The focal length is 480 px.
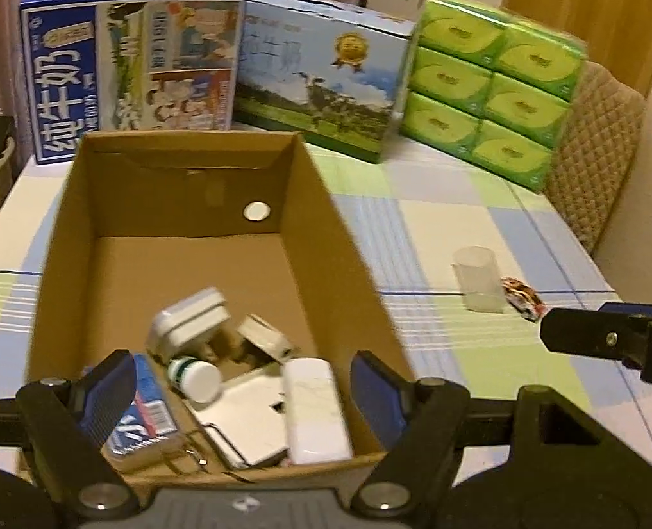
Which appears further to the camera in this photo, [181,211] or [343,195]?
[343,195]

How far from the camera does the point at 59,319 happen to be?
291 mm

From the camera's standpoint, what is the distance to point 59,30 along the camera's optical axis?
437 mm

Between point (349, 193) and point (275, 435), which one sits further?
point (349, 193)

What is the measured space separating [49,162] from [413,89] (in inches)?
22.28

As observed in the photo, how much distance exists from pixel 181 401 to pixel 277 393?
7.7 cm

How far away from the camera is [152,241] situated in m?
0.485

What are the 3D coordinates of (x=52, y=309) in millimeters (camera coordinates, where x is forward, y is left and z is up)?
(272, 175, -31)

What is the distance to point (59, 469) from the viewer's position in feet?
0.200

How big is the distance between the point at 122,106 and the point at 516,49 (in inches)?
22.48

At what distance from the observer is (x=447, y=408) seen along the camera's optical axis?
0.306 feet

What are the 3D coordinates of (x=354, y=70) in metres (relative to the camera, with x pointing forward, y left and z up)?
(0.620, -0.046, 0.265)

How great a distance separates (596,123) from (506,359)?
70.7 centimetres

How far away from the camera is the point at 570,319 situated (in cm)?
18.0

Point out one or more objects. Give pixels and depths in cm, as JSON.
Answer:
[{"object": "plastic cup", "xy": [479, 278], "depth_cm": 53.3}, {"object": "cardboard box", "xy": [324, 220], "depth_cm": 39.6}, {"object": "milk cartons", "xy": [128, 68], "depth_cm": 51.5}]

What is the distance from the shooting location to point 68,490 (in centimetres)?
5.6

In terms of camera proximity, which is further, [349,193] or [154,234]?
[349,193]

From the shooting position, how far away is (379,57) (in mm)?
599
